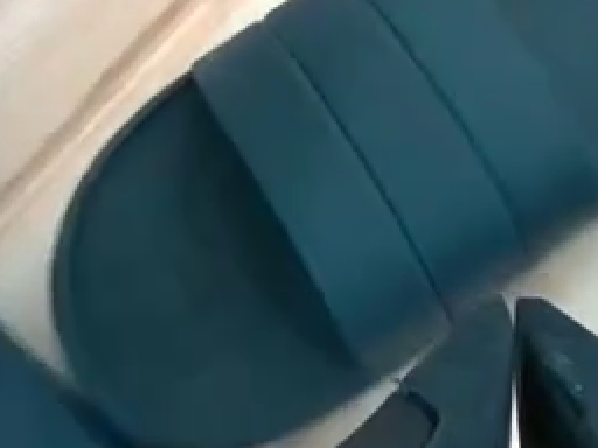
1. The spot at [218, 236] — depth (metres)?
0.190 m.
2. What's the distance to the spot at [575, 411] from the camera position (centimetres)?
6.9 cm.
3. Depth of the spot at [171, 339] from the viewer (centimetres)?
18.3 cm.
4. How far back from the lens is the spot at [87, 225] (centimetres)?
19.3 cm.
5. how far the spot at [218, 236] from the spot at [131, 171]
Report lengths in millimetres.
28 mm.
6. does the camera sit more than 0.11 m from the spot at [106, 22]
Yes.
